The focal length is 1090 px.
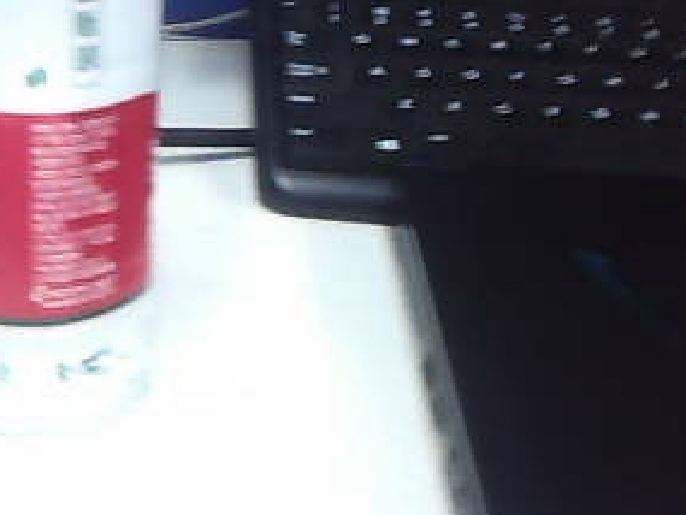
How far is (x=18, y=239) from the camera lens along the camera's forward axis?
23.8cm

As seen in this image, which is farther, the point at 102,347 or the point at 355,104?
the point at 355,104

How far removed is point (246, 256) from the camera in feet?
1.19

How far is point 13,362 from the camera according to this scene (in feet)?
0.83

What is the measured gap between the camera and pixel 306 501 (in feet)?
0.84

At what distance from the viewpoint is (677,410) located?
27.0 centimetres

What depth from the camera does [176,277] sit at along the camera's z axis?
34.2 cm

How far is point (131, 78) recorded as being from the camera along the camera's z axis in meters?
0.24

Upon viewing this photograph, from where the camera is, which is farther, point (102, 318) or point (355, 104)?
point (355, 104)

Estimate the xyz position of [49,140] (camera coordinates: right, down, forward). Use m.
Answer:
(-0.063, -0.025, 0.229)

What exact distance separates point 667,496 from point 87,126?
0.15 metres

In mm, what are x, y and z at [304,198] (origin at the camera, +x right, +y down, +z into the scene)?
(-14, -21, 390)

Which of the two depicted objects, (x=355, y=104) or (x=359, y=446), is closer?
(x=359, y=446)

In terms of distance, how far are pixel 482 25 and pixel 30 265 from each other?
0.27 meters

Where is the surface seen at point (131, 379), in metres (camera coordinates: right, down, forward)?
(-0.054, 0.031, 0.274)

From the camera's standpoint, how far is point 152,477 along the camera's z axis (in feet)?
0.84

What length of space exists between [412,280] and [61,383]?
0.11 metres

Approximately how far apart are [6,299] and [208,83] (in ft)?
0.99

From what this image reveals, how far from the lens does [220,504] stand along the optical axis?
0.25 meters

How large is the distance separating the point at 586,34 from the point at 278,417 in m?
0.26

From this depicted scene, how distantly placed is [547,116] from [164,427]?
0.715ft
